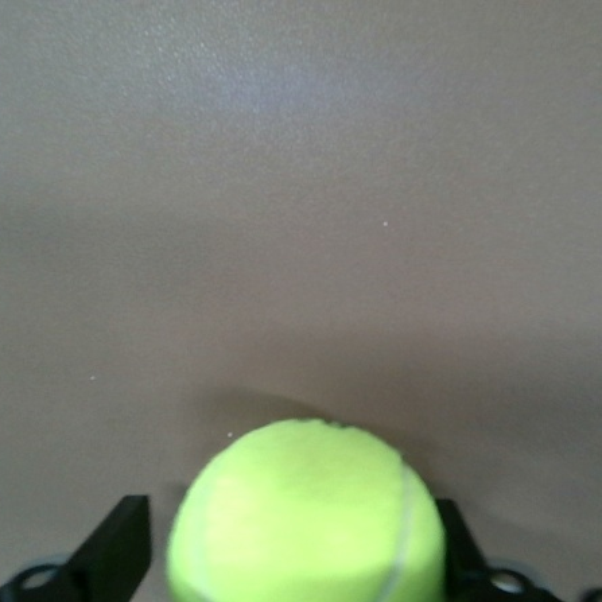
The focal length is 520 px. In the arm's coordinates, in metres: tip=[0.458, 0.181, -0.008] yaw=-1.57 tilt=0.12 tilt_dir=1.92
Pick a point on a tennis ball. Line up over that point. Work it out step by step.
Tennis ball: pixel (309, 536)
Spot straight below the gripper: (293, 514)
Error right in the picture ≈ 0.012 m
Error up in the picture ≈ 0.020 m, after correcting for the viewing angle (in raw pixels, the point is below the landing spot)
Picture right, in the arm's axes = (cos(yaw), sin(yaw)) = (cos(-1.57), sin(-1.57)) = (0.001, -1.000)
Picture up, in the arm's axes = (-sin(yaw), cos(yaw)) = (1.000, 0.001)
Move = error right × picture right + error up × picture up = 0.012 × (0.001, -1.000) + 0.020 × (1.000, 0.001) = (0.020, -0.012) m
New position = tip + move = (0.458, 0.181) + (0.020, -0.012) = (0.478, 0.169) m
Length of the move = √(0.020² + (-0.012)²) = 0.023 m
Already lined up (within 0.02 m)? 0.023 ≥ 0.02, so no
